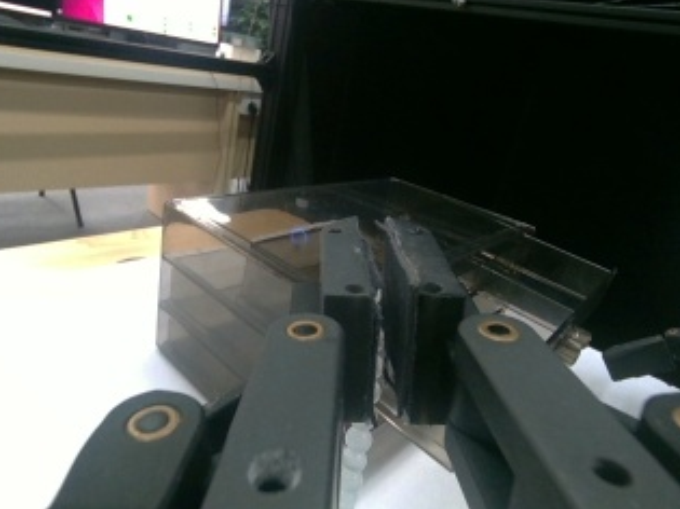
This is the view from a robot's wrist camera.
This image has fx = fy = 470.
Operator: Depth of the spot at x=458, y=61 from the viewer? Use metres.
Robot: 1.177 m.
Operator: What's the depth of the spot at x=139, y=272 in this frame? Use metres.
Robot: 0.387 m.
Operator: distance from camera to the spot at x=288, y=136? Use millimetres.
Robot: 1507 mm.
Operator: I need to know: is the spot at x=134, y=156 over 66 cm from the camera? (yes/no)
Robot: Yes.
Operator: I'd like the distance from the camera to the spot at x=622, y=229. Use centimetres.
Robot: 99.0 cm.
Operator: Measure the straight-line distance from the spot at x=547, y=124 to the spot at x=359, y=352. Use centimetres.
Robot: 111.7 cm.
